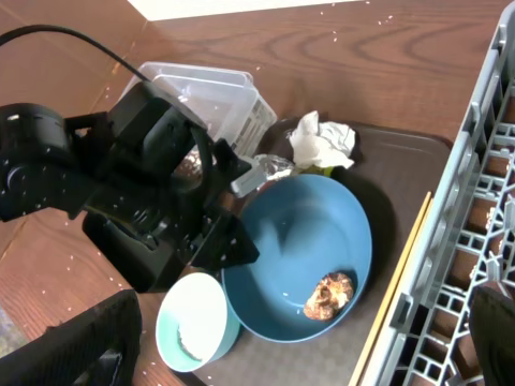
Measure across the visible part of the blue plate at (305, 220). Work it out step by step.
Physical size: about 20.1 cm
Edges: (272, 340), (328, 178)
Size in the image = sqrt((328 - 272)^2 + (340 - 178)^2) = 171 px
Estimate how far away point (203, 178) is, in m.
0.35
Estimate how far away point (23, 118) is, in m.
0.26
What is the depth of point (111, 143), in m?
0.28
